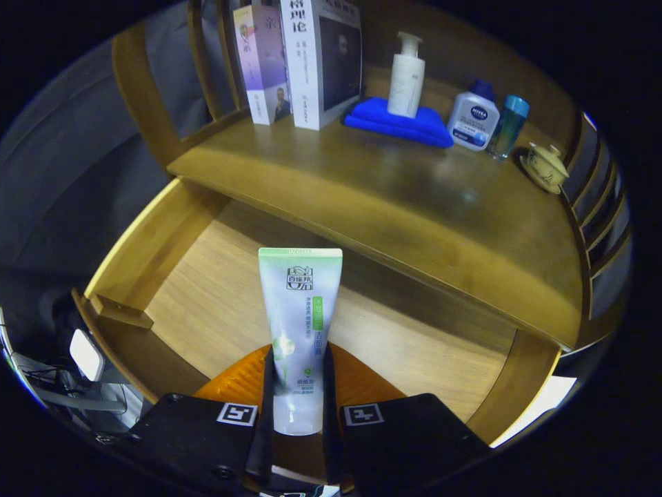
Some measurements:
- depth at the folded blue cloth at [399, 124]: 8.8 inches
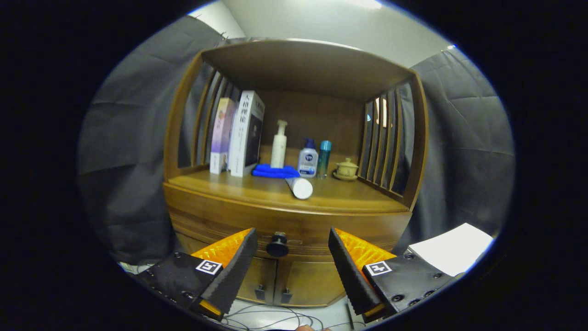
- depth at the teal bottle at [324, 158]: 19.0 inches
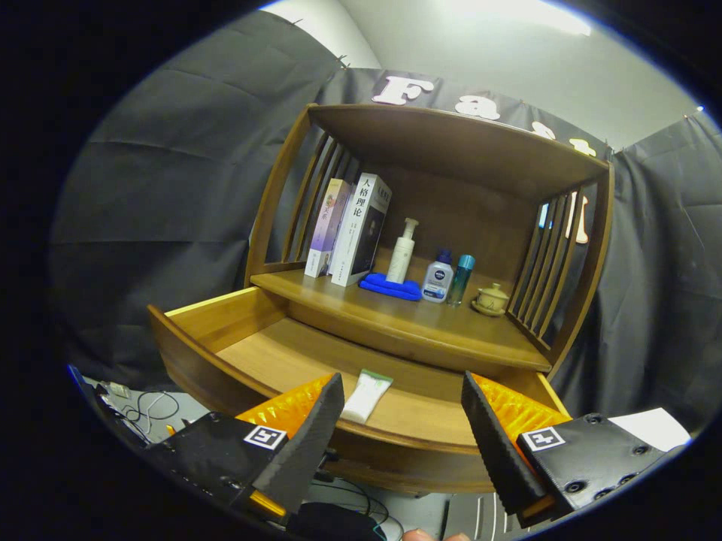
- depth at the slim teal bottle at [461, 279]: 20.9 inches
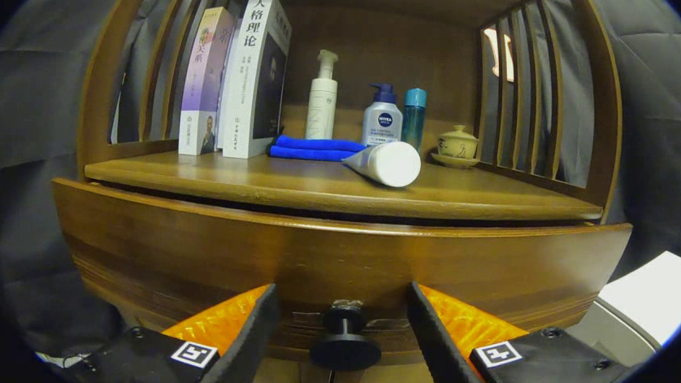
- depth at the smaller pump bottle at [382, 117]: 15.2 inches
